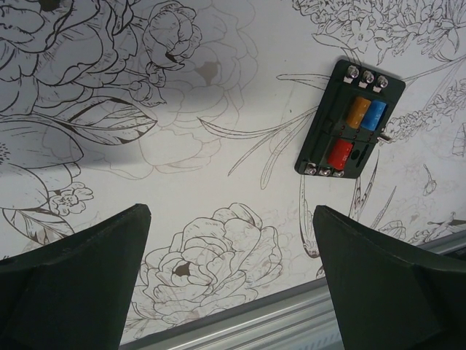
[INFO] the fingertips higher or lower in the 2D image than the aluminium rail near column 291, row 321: higher
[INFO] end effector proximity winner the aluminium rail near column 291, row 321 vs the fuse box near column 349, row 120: fuse box
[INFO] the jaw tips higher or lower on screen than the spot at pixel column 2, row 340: higher
